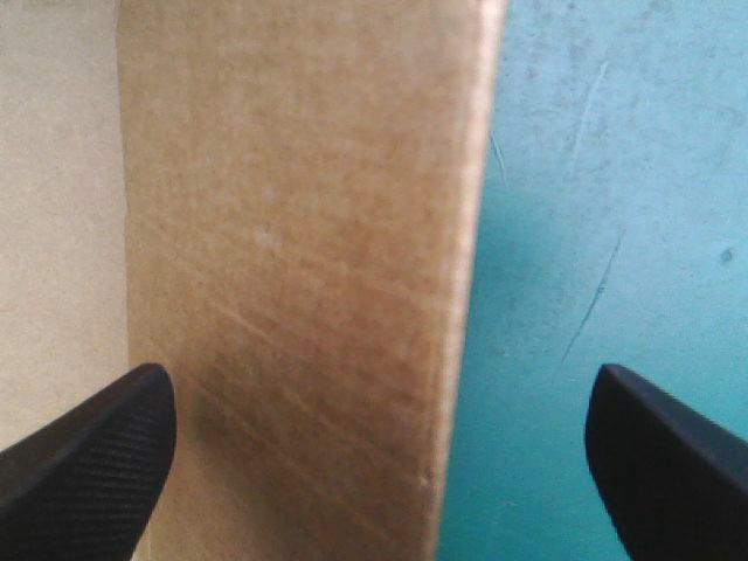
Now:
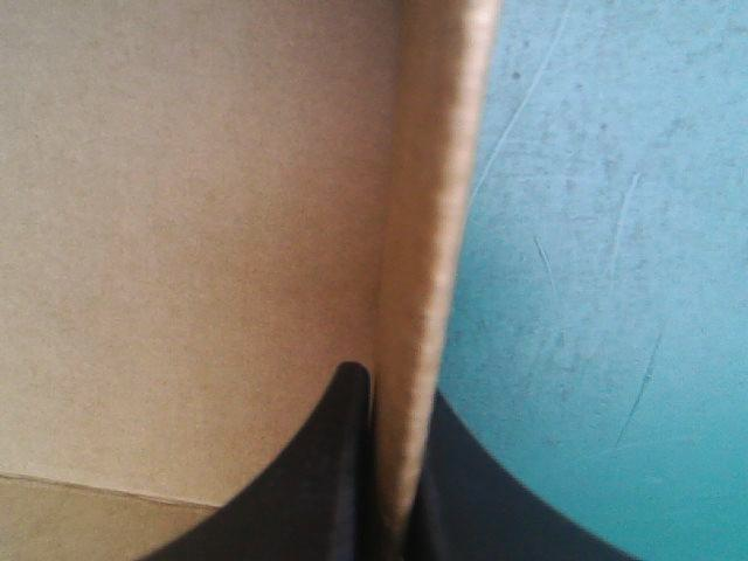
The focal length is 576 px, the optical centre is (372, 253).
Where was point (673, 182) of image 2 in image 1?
[645, 74]
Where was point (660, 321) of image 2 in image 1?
[619, 229]
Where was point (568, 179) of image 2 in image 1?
[529, 66]
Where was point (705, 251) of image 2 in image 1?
[673, 153]
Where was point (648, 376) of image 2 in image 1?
[601, 287]
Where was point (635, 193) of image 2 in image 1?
[601, 85]
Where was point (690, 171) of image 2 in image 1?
[664, 61]
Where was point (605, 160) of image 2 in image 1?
[572, 46]
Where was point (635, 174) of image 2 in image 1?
[603, 63]
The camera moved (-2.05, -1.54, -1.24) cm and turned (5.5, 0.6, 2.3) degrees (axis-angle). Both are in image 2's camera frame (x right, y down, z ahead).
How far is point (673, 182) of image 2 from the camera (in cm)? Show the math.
Match in image 1: (645, 74)
Lens distortion: small
Corrected for the turn = (645, 74) rotated by (-5.5, -0.6, -2.3) degrees = (625, 123)
Disparity in y = 123 − 182 = -59 px
Pixels from centre = 123 − 253 = -130 px
Depth = (focal length × move down − pixels from centre × move ahead) / disparity = (576 × (-1.54) − (-130) × (-1.24)) / (-59) = (-887.04 − 161.2) / (-59) = -1048.24 / (-59) = 17.8 cm
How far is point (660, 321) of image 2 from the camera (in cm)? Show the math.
Match in image 1: (619, 229)
Lens distortion: small
Corrected for the turn = (619, 229) rotated by (-5.5, -0.6, -2.3) degrees = (612, 275)
Disparity in x = 612 − 660 = -48 px
Pixels from centre = 612 − 372 = 240 px
Depth = (focal length × move right − pixels from centre × move ahead) / disparity = (576 × (-2.05) − 240 × (-1.24)) / (-48) = (-1180.8 − (-297.6)) / (-48) = -883.2 / (-48) = 18.4 cm
